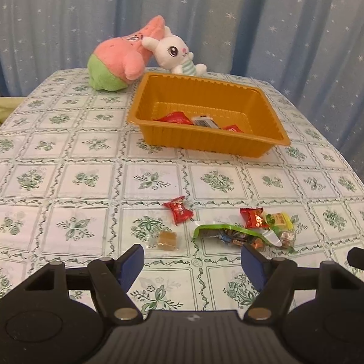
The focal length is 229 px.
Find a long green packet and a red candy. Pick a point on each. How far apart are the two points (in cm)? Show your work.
Long green packet: pixel (230, 233), depth ≈ 26.0 cm
Red candy: pixel (178, 210), depth ≈ 28.1 cm
Offset in the image plane ≈ 6.7 cm
Depth offset = 28.1 − 26.0 = 2.1 cm
Distance = √(offset in the image plane² + depth offset²) = √(6.7² + 2.1²) = 7.0 cm
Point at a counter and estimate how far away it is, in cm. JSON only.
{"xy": [46, 171], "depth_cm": 30.6}
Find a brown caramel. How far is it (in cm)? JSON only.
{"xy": [166, 240], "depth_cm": 25.7}
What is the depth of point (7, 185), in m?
0.270
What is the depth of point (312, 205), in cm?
34.7
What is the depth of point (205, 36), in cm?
65.9
